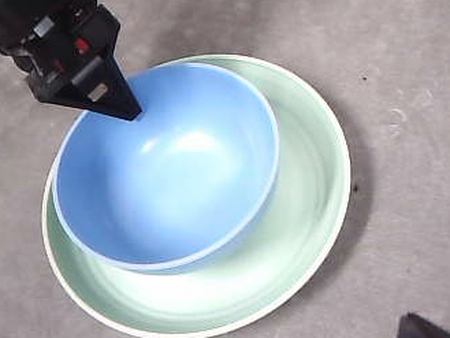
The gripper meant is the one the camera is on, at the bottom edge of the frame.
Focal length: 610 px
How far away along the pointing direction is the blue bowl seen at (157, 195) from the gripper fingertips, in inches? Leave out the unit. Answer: 10.9
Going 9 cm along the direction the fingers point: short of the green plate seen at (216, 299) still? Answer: Yes
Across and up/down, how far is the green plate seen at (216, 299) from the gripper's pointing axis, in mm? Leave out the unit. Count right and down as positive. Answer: 27, 123
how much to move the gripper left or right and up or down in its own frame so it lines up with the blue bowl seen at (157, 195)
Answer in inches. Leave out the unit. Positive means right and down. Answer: -0.4, 3.2
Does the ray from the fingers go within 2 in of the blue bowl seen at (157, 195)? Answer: No
